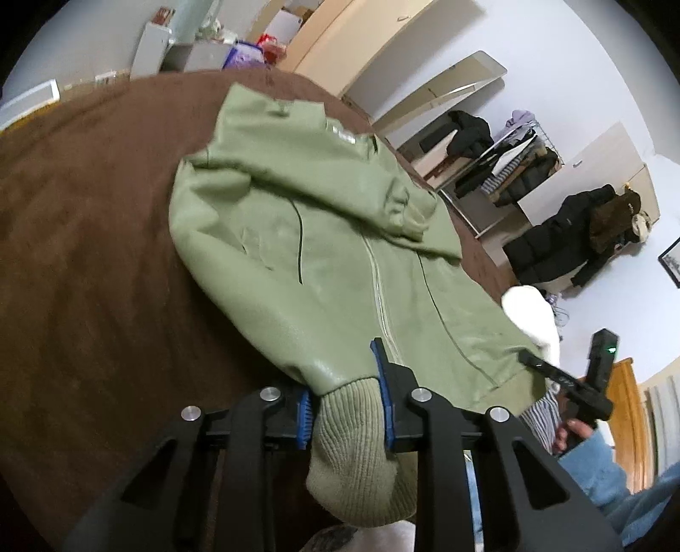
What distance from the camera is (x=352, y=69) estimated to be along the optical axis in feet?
4.676

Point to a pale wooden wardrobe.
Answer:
(361, 38)

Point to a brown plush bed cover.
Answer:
[85, 254]

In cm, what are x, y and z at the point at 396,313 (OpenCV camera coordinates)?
(6.7, 3.7, 32.1)

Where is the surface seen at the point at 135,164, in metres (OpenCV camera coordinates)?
(-0.214, -0.124, 0.189)

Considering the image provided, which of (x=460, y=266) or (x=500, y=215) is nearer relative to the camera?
(x=460, y=266)

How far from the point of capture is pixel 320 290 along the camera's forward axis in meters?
0.257

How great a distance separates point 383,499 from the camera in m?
0.063

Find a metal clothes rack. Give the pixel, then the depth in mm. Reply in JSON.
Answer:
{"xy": [482, 156], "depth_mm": 1609}

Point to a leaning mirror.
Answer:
(441,85)

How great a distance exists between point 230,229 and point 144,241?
80mm

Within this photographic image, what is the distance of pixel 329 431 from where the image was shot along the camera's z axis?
0.251 ft

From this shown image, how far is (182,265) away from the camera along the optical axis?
0.188 meters

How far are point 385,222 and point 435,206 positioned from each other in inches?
9.36

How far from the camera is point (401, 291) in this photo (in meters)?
0.351

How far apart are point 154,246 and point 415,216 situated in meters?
0.416

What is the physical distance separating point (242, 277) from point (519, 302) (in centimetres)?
83.7

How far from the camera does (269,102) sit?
1.100 ft

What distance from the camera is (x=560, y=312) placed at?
1539mm

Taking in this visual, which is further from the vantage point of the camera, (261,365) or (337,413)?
(261,365)

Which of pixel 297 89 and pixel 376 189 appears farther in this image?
pixel 297 89
